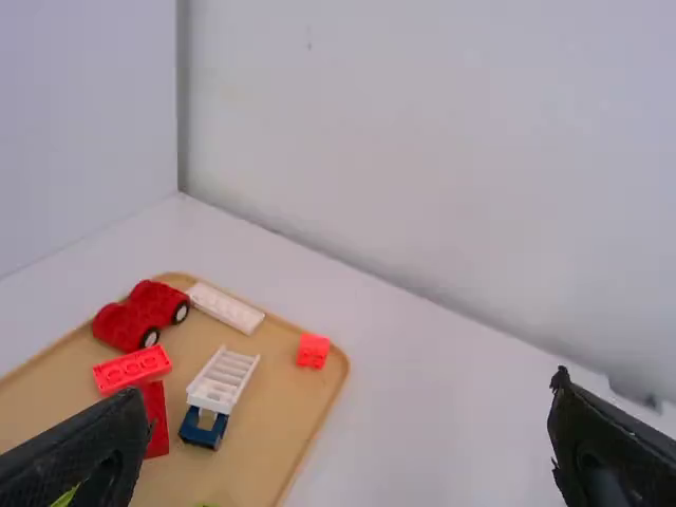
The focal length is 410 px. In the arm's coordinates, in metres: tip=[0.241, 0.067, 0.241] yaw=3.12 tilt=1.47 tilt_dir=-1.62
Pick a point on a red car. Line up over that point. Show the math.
Red car: pixel (142, 315)
Going straight down, the gripper lands: below the image
Gap right in the image ≈ -0.165 m
Gap up in the image ≈ 0.269 m
Image right, in the arm's axes = (cos(yaw), sin(yaw)) = (cos(3.12), sin(3.12)) = (-1.000, 0.022)
Image up, in the arm's axes = (-sin(yaw), cos(yaw)) = (-0.022, -1.000)
Move = gap right × image right + gap up × image up = -0.165 × (-1.000, 0.022) + 0.269 × (-0.022, -1.000) = (0.159, -0.273) m
New position = tip + move = (0.241, 0.067) + (0.159, -0.273) = (0.400, -0.206) m
Distance to move = √(0.159² + (-0.273)²) = 0.316 m
Lined up before moving (within 0.02 m)? 0.316 ≥ 0.02, so no
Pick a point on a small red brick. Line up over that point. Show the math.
Small red brick: pixel (313, 352)
Going straight down, the gripper lands: below the image
Gap right in the image ≈ 0.018 m
Gap up in the image ≈ 0.259 m
Image right, in the arm's axes = (cos(yaw), sin(yaw)) = (cos(3.12), sin(3.12)) = (-1.000, 0.022)
Image up, in the arm's axes = (-sin(yaw), cos(yaw)) = (-0.022, -1.000)
Move = gap right × image right + gap up × image up = 0.018 × (-1.000, 0.022) + 0.259 × (-0.022, -1.000) = (-0.024, -0.259) m
New position = tip + move = (0.241, 0.067) + (-0.024, -0.259) = (0.217, -0.192) m
Distance to move = √((-0.024)² + (-0.259)²) = 0.260 m
Lined up before moving (within 0.02 m)? 0.260 ≥ 0.02, so no
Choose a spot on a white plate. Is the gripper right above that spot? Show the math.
White plate: pixel (225, 306)
Going straight down, the gripper lands: below the image
Gap right in the image ≈ -0.090 m
Gap up in the image ≈ 0.321 m
Image right, in the arm's axes = (cos(yaw), sin(yaw)) = (cos(3.12), sin(3.12)) = (-1.000, 0.022)
Image up, in the arm's axes = (-sin(yaw), cos(yaw)) = (-0.022, -1.000)
Move = gap right × image right + gap up × image up = -0.090 × (-1.000, 0.022) + 0.321 × (-0.022, -1.000) = (0.083, -0.323) m
New position = tip + move = (0.241, 0.067) + (0.083, -0.323) = (0.324, -0.256) m
Distance to move = √(0.083² + (-0.323)²) = 0.333 m
Lined up (within 0.02 m)? 0.333 ≥ 0.02, so no
